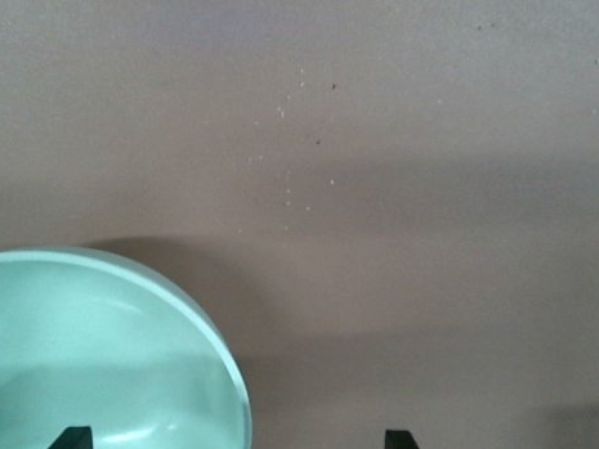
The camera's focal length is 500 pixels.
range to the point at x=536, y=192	22cm
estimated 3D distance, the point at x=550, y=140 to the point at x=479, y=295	7cm
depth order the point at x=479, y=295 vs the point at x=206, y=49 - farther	the point at x=479, y=295
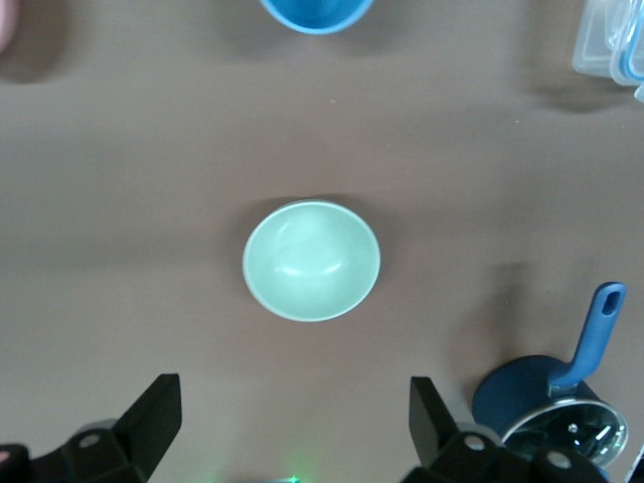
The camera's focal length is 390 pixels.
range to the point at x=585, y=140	41cm
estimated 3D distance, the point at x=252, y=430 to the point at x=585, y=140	56cm
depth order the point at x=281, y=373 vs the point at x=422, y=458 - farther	the point at x=281, y=373
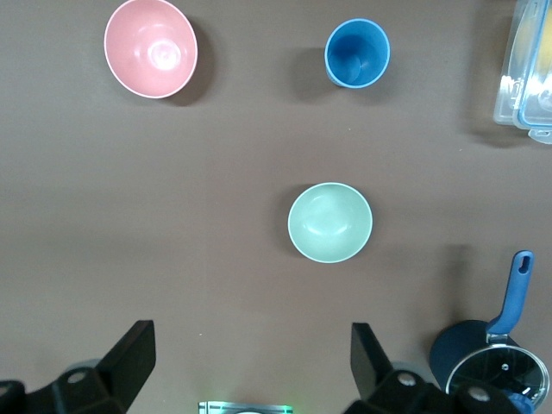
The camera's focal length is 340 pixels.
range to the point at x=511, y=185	56cm
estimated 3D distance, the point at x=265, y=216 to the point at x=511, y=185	42cm
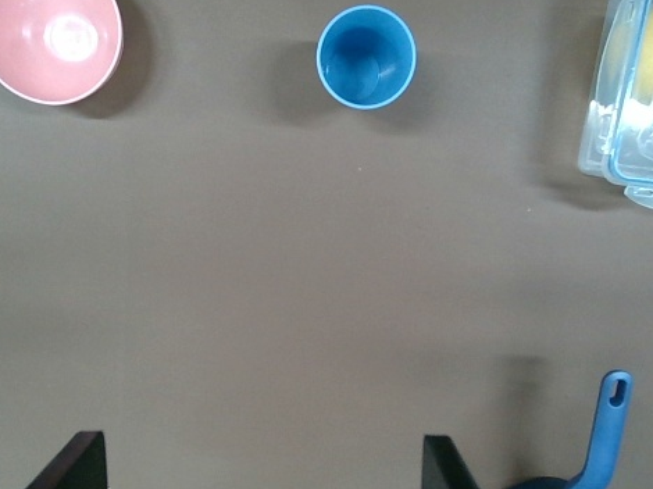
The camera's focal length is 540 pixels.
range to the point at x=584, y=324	62cm
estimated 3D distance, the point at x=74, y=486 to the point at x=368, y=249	48cm
